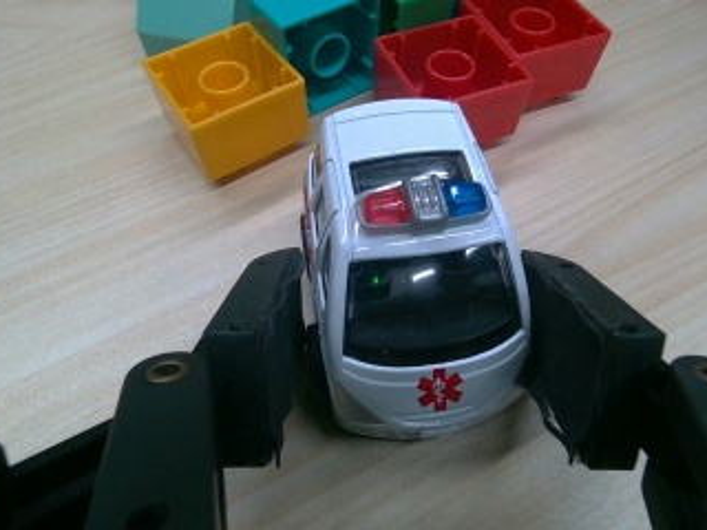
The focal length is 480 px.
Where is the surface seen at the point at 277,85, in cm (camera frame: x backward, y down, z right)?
(-13.3, -5.0, -2.1)

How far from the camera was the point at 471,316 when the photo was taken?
0.250 ft

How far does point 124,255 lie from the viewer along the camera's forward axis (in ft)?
0.403

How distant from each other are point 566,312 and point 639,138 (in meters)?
0.100

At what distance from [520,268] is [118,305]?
0.092 meters

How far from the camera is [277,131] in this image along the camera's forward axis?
129 millimetres

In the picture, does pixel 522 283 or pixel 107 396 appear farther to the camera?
pixel 107 396

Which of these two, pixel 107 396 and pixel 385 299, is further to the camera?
pixel 107 396

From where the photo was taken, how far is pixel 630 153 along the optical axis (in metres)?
0.138

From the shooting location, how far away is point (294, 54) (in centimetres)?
13.3

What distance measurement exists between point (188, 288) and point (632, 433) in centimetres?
9.6

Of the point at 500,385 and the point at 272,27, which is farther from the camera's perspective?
the point at 272,27

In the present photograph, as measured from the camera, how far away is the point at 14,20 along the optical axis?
0.582ft

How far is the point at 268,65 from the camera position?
0.434 ft

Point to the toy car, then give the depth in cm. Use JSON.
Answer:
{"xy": [414, 274], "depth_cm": 7.5}

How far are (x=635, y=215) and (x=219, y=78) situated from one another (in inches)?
4.62

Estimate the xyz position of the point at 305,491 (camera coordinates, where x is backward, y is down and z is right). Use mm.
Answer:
(-93, 44, -9)

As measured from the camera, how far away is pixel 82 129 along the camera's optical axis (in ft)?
0.483
